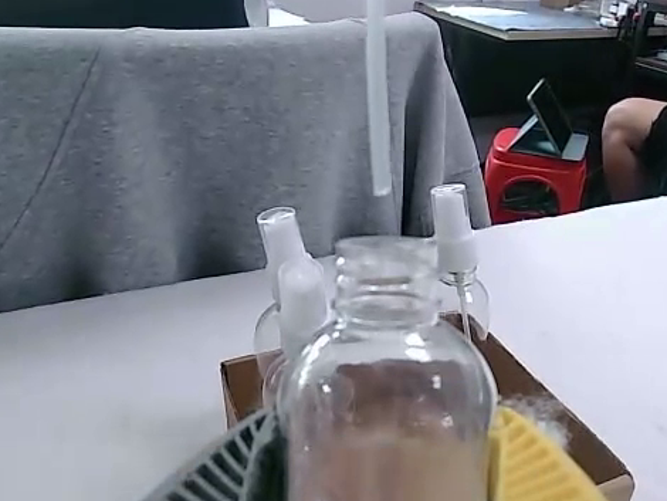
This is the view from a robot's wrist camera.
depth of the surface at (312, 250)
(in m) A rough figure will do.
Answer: approx. 0.57 meters
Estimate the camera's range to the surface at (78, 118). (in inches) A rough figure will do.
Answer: approx. 18 inches
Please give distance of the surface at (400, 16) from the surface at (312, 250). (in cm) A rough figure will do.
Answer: approx. 21 centimeters
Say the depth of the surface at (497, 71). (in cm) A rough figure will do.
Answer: approx. 190 centimeters
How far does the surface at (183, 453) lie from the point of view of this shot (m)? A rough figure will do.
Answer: approx. 0.37 meters
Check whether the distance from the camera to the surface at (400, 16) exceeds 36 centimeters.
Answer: yep
